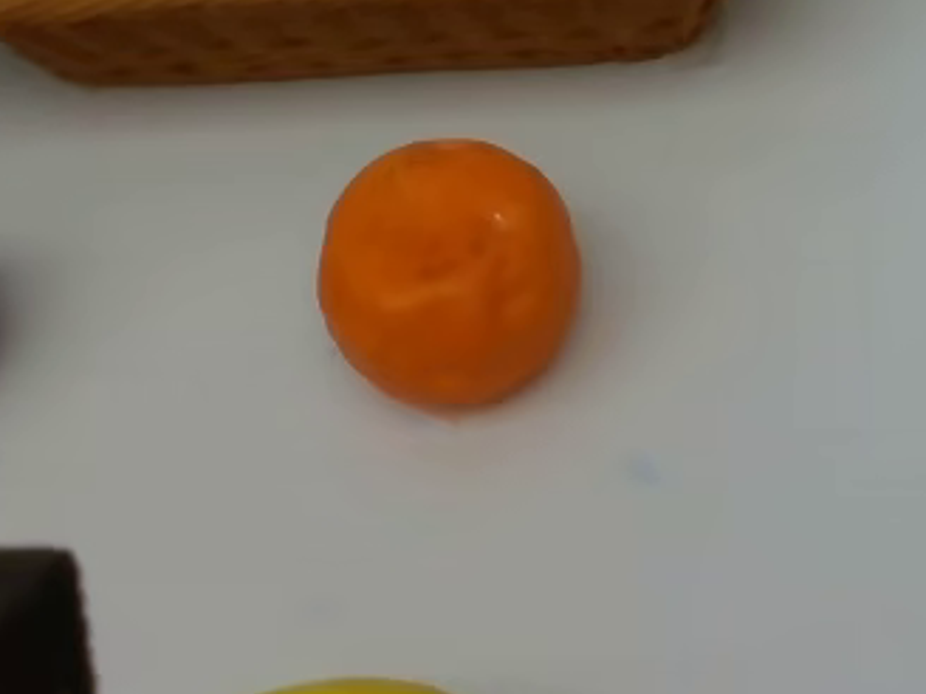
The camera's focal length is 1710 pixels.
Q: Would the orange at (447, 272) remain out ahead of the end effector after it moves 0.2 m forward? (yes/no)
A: yes
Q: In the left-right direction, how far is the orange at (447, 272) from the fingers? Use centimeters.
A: 4.4 cm to the left
